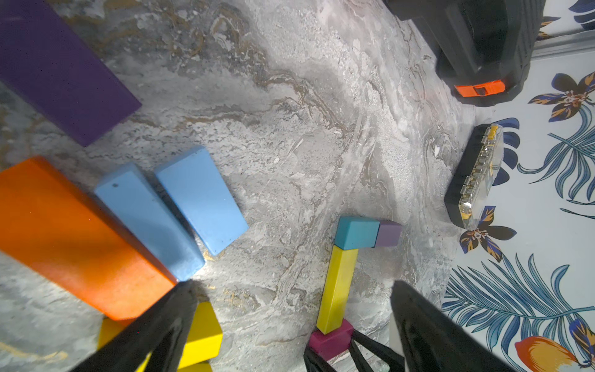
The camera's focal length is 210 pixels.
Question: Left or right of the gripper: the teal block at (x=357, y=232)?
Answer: Right

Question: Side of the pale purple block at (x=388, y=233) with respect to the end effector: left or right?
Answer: Right

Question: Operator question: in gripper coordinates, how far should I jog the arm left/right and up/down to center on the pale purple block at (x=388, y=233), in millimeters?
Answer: Right by 122 millimetres; down by 93 millimetres

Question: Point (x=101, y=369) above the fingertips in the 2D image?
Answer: No

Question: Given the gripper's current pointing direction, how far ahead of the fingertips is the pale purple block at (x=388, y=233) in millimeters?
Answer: 144 millimetres

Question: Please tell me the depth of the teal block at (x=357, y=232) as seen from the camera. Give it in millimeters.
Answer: 224 millimetres

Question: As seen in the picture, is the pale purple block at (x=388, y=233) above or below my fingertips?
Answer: Above

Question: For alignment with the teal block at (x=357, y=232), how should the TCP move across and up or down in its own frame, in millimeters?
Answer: Right by 69 millimetres; down by 64 millimetres

